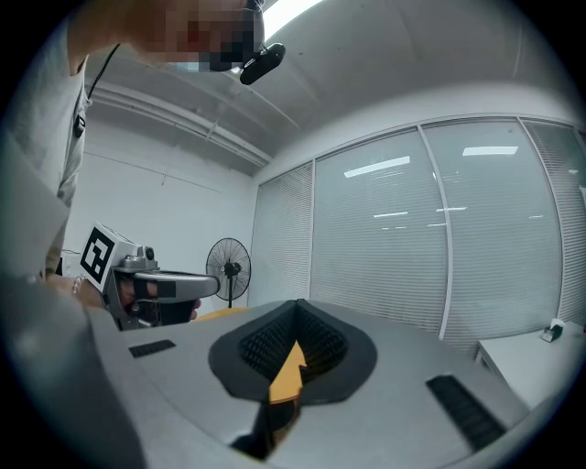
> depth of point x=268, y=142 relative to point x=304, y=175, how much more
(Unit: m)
0.71m
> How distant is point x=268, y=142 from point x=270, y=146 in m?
0.15m
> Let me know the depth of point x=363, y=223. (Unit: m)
1.03m
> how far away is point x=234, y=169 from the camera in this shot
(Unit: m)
2.05m
